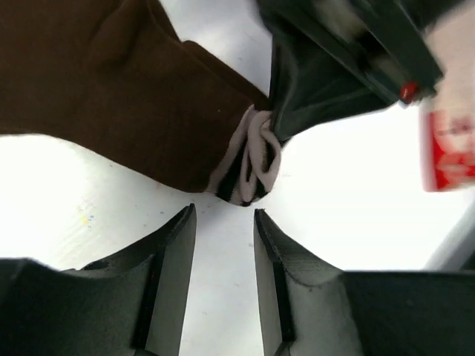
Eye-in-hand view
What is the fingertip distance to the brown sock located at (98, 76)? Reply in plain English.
approx 10.8 centimetres
